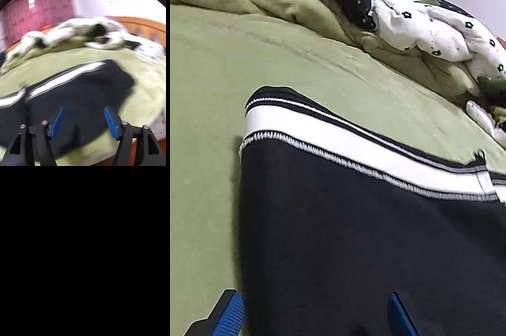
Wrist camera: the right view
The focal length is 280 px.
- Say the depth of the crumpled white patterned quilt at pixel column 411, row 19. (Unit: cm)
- 65.2 centimeters
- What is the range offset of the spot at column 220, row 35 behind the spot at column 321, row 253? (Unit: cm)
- 28.2 centimeters
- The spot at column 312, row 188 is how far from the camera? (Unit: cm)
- 18.0 centimeters
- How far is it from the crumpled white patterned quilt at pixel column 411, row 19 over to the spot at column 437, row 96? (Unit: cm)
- 23.8 centimeters
